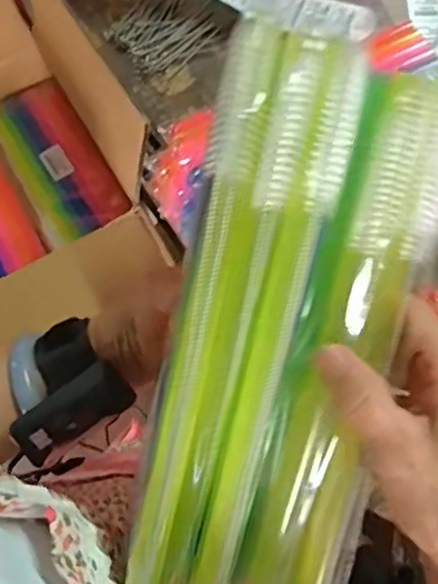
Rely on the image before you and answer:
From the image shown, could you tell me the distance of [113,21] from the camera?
2.484 ft

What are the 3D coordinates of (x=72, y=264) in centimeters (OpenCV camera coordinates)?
(-17.6, -3.5, 74.7)

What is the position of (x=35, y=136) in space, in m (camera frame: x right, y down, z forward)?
(-0.260, -0.225, 0.886)

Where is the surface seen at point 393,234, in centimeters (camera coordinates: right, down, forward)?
(7.4, -2.4, 24.2)

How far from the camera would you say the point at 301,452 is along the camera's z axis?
274 mm

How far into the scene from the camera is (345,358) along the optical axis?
0.809 ft

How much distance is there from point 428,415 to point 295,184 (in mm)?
112

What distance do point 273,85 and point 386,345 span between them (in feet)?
0.390

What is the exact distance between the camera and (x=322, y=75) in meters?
0.223

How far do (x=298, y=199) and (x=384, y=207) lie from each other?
3.8 cm

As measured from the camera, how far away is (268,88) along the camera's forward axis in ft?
0.755

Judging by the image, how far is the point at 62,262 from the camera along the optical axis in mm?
746

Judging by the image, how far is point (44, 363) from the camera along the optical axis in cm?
38.5

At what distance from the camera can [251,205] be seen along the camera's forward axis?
0.773ft

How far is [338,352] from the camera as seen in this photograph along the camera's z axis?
0.248 m
